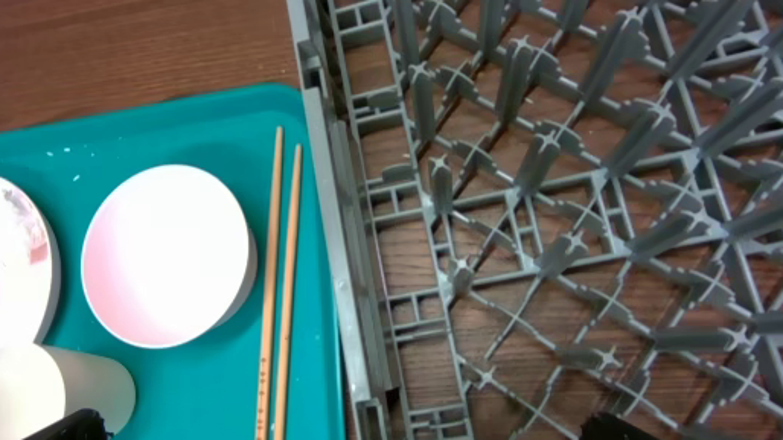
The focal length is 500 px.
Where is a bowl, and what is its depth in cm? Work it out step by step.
Pixel: (168, 250)
Opposite edges: (86, 296), (244, 217)
Span in pixels = sqrt((244 - 86)**2 + (296 - 217)**2) = 177 px
True span ~ 11.7 cm
Distance from the camera = focal length * true span / span in pixels = 500 * 11.7 / 177 = 33.1 cm
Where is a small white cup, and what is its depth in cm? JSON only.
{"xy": [32, 381], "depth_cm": 28.4}
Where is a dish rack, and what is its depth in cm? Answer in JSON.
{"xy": [570, 134], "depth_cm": 29.2}
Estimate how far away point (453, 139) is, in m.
0.338
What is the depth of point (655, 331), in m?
0.277
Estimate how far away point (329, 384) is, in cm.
32.7
